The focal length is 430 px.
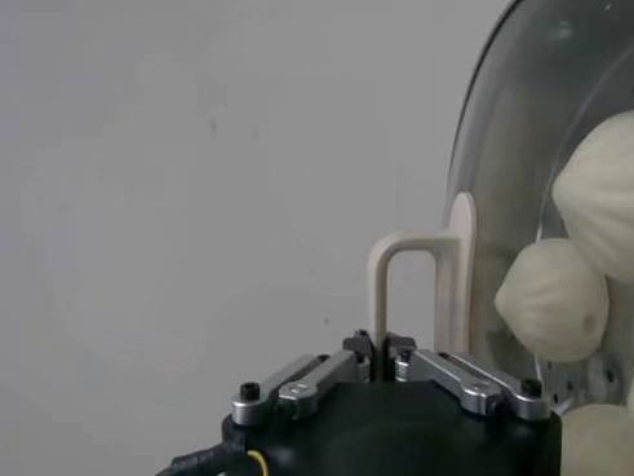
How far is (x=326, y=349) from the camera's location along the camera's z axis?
0.517 m

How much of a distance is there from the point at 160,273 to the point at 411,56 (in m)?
0.388

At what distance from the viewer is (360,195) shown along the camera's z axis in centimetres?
49.4

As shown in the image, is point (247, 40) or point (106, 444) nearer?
point (247, 40)

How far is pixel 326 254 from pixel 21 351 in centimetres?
39.9

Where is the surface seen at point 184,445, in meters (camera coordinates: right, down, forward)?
(-0.167, 0.261, 0.547)

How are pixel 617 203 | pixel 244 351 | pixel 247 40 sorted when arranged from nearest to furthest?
pixel 617 203
pixel 247 40
pixel 244 351

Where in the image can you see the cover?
(558, 142)

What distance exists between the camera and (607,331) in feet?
0.727

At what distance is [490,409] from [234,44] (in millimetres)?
469

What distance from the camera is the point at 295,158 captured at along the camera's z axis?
1.627ft

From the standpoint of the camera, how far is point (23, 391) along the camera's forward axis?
56.1 cm

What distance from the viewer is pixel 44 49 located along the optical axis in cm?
51.3

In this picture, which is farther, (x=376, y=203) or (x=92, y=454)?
(x=92, y=454)

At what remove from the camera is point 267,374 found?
527 mm

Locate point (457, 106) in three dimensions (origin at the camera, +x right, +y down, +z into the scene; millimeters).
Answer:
(162, -150, 474)

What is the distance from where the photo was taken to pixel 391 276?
50.3cm

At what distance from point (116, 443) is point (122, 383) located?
0.080 meters
